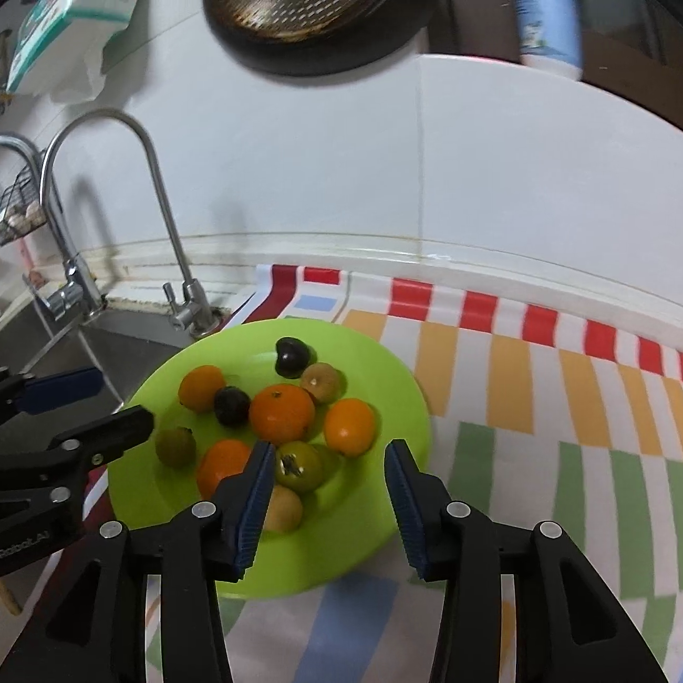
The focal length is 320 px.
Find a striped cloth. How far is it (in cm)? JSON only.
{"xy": [594, 427], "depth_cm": 18.4}
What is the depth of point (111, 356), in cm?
34.2
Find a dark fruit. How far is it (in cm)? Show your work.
Location: (230, 402)
Endpoints: (231, 386), (231, 426)
Size in the image = 426 - 386 = 40 px
Real size: about 2.7 cm
Depth = focal length * real size / size in the image = 320 * 2.7 / 40 = 21.6 cm
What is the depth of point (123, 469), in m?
0.178
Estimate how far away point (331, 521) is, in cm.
15.6
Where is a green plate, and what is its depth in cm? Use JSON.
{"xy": [350, 518], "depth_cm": 15.5}
